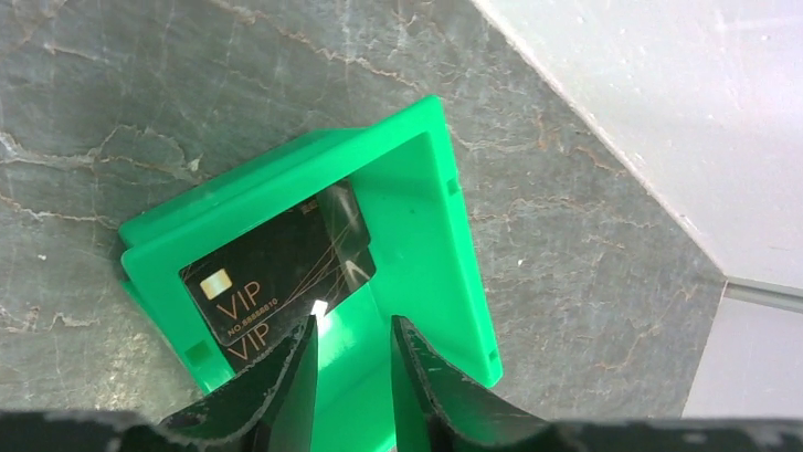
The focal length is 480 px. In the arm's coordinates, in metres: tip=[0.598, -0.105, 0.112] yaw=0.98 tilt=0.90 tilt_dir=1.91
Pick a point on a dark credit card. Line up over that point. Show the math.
Dark credit card: pixel (288, 270)
Spot straight below the gripper: (258, 286)
Offset right in the picture ~ 0.015 m
Offset up in the picture ~ 0.005 m
Picture right, in the arm's axes = (cos(yaw), sin(yaw)) = (cos(0.98), sin(0.98)) = (0.557, 0.830)
Picture up, in the arm's axes = (-sin(yaw), cos(yaw)) = (-0.830, 0.557)
Move = offset right * picture right + offset up * picture up = 0.015 * (0.557, 0.830) + 0.005 * (-0.830, 0.557) = (0.004, 0.015) m
New position = tip + move = (0.598, -0.105) + (0.004, 0.015) = (0.602, -0.090) m
Distance to move = sqrt(0.004**2 + 0.015**2) = 0.016 m
Lined up to begin with (within 0.02 m)? 0.016 < 0.02, so yes
